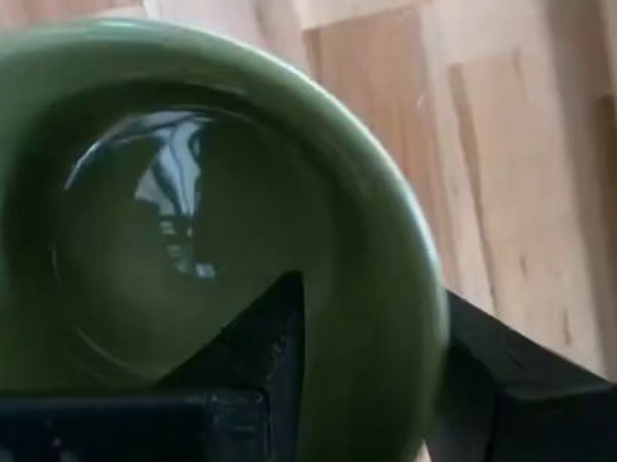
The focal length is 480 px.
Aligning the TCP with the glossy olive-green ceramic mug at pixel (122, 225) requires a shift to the left.
